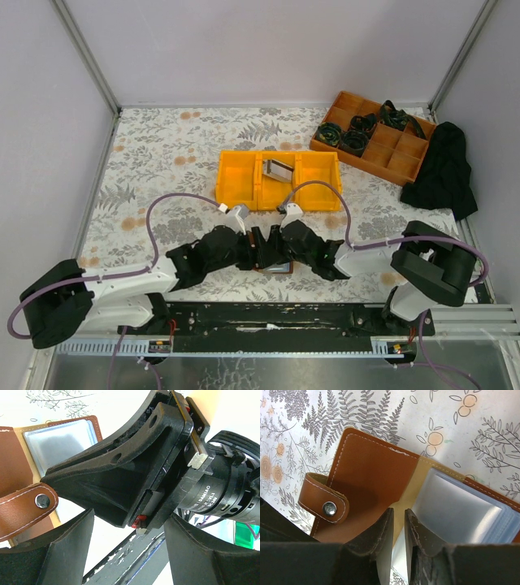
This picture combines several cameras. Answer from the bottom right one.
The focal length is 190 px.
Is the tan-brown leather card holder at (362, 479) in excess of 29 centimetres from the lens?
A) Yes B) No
B
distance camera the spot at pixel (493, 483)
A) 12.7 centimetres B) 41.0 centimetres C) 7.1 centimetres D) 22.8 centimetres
A
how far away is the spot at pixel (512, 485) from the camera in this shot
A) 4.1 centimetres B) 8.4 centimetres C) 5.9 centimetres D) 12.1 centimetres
D
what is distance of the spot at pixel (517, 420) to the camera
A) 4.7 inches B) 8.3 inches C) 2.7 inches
A
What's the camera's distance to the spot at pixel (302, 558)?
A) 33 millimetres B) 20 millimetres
A
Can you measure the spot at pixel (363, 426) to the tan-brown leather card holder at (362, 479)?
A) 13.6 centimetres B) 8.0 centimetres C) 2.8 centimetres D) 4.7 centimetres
B
